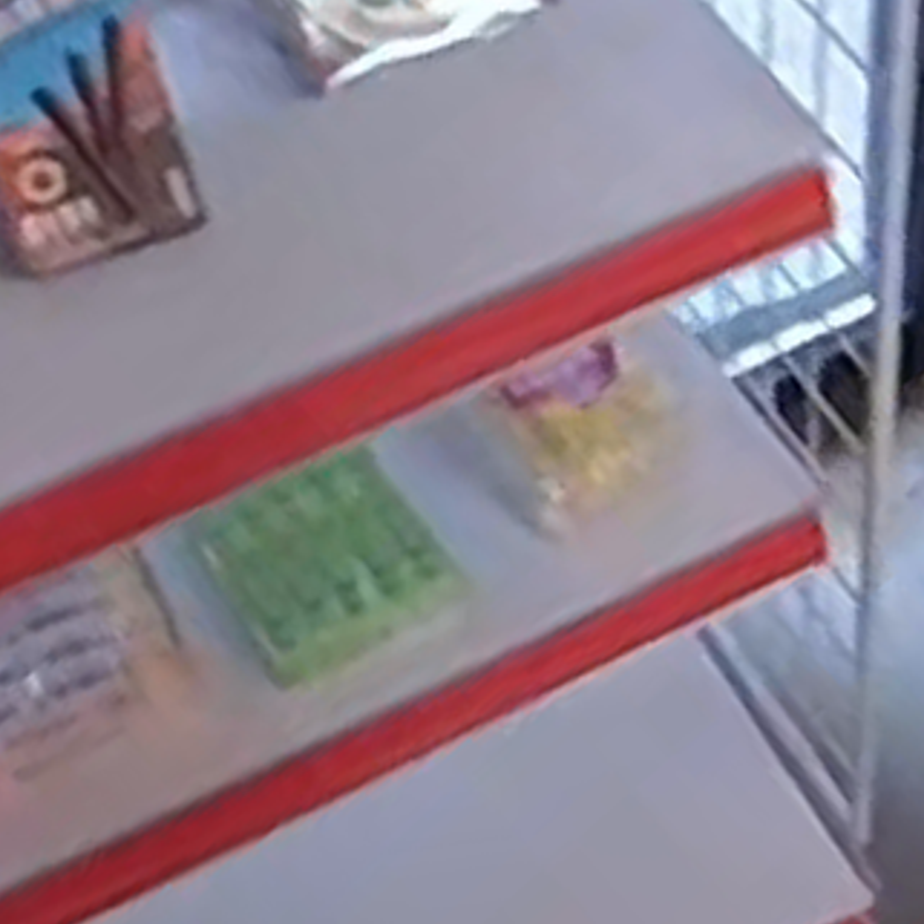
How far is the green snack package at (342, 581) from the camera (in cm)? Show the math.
Opposite edges: (229, 613), (416, 511)
Physical size ≈ 11.2 cm
Apparent size = √((416 − 229)² + (613 − 511)²) = 213 px
Focal length ≈ 2210 px
Depth = focal length × physical size ÷ apparent size = 2210 × 11.2 ÷ 213 = 116.2 cm
